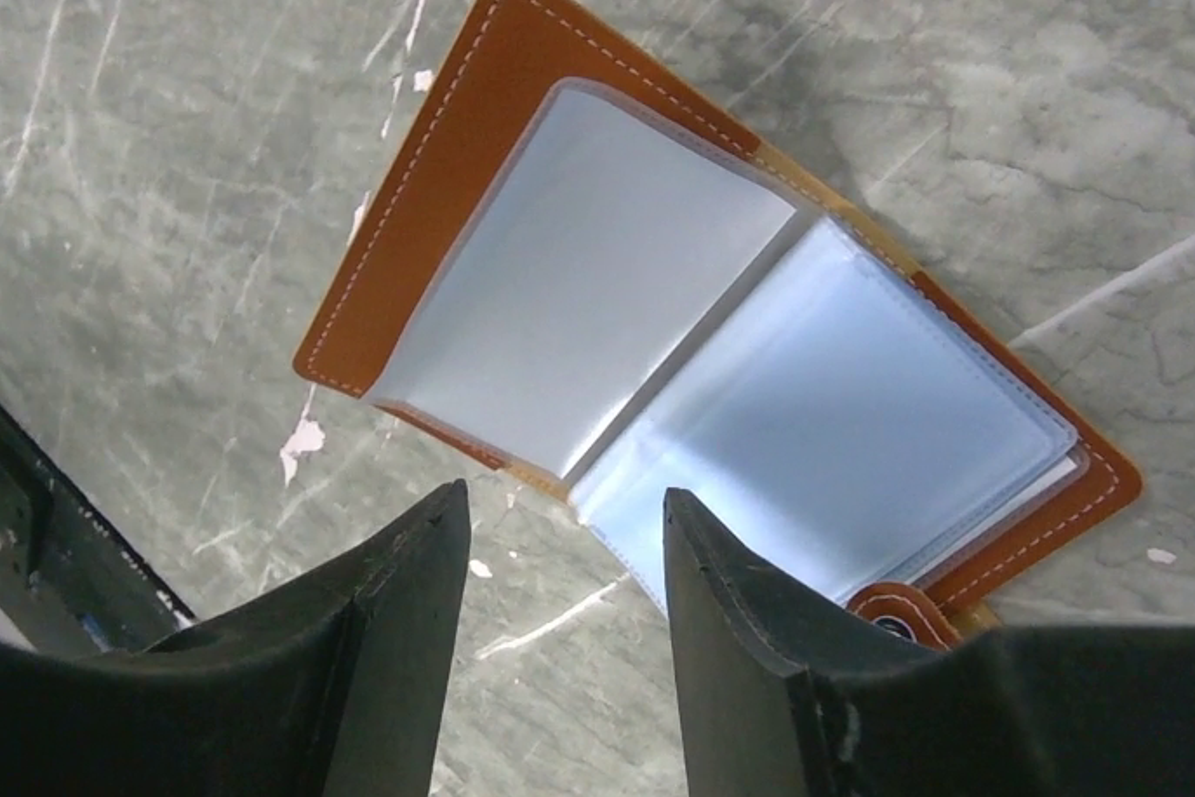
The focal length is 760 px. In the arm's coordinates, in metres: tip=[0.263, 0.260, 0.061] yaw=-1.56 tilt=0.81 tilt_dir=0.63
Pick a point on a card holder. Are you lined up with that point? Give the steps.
Card holder: pixel (590, 223)
Spot straight below the gripper: (657, 449)
Offset right in the image ≈ -0.008 m
Offset up in the image ≈ 0.053 m
Image right, in the arm's axes = (cos(yaw), sin(yaw)) = (cos(-1.56), sin(-1.56)) = (0.011, -1.000)
Image up, in the arm's axes = (-sin(yaw), cos(yaw)) = (1.000, 0.011)
Move = offset right × image right + offset up × image up = -0.008 × (0.011, -1.000) + 0.053 × (1.000, 0.011) = (0.053, 0.009) m
New position = tip + move = (0.263, 0.260) + (0.053, 0.009) = (0.316, 0.269) m
Length of the move = √(0.053² + 0.009²) = 0.054 m
Lined up (within 0.02 m)? 0.054 ≥ 0.02, so no
